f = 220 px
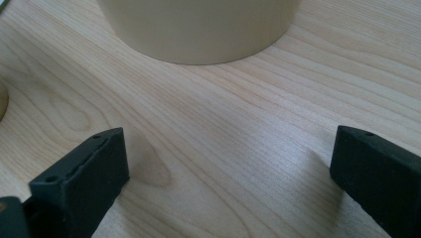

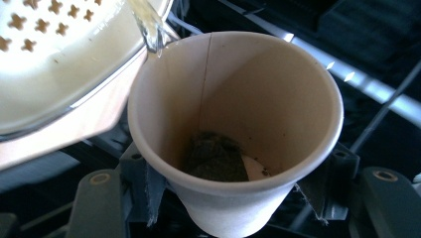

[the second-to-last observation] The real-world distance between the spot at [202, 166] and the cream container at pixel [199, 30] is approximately 6.4 centimetres.
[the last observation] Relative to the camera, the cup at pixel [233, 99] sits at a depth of 11.8 centimetres.
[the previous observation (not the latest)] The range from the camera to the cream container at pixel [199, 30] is 10.3 centimetres.
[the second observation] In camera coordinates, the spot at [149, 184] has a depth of 7.4 centimetres.
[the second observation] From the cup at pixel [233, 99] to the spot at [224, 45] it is 3.5 centimetres.
